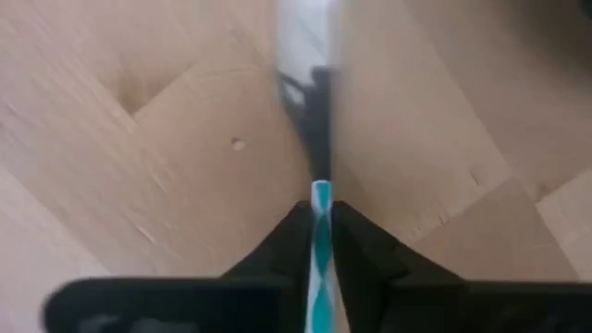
**Question:** Say the depth of the blade at pixel column 305, row 55. In m, please. Round it.
**Answer:** About 0.10 metres from the camera.

**Question:** What distance is the point at column 164, row 76 from the camera at? In m, please. Round it.
**Answer:** 0.10 metres, roughly.

**Question:** Give the depth of the point at column 50, row 147 relative to the camera. In m, please. Round it.
**Answer:** The depth is 0.10 metres.

**Question:** what depth is the point at column 270, row 302 at
In m, please. Round it.
**Answer:** The point at column 270, row 302 sits about 0.04 metres away.

**Question:** What's the 3D distance the blade at pixel column 305, row 55 to the point at column 427, row 268? In m, please. Round it.
**Answer:** Around 0.07 metres.

